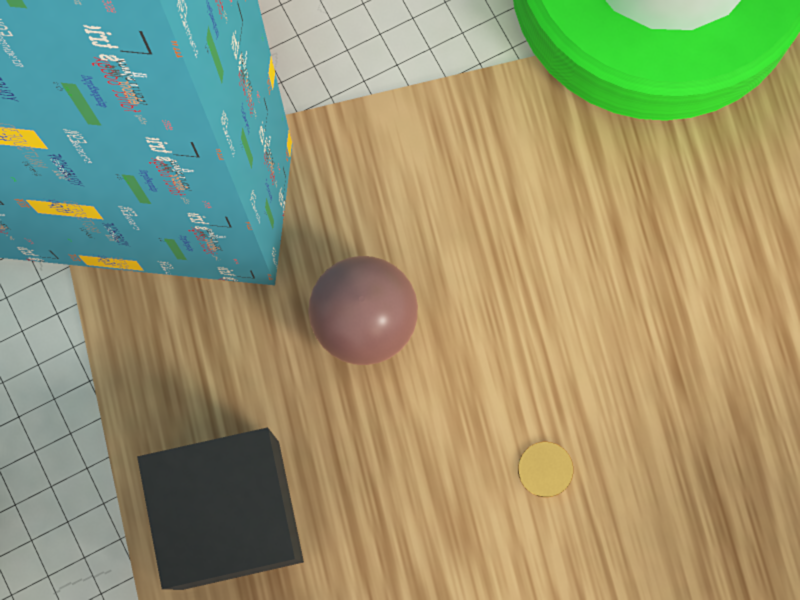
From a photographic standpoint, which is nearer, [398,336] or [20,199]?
[20,199]

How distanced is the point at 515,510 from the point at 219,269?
140 mm

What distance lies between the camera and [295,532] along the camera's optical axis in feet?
1.654

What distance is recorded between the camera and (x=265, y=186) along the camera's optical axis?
1.564 feet

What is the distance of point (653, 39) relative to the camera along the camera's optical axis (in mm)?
520

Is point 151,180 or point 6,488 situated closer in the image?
point 151,180

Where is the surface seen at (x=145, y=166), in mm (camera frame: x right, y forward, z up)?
(-71, 396, 37)

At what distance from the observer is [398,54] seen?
1.827ft

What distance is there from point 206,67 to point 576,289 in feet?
0.761

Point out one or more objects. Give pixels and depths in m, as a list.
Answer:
- block (219, 510): 0.474 m

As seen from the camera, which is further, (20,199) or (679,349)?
(679,349)

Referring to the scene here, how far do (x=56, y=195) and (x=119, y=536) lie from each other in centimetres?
14.4

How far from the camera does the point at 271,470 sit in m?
0.477

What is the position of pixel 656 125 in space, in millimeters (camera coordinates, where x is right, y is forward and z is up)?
(100, 550, 68)

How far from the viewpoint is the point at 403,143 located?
54.8 centimetres

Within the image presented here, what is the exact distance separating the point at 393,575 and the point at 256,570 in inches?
2.09

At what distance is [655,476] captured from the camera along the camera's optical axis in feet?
1.711

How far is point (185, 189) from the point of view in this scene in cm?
41.6
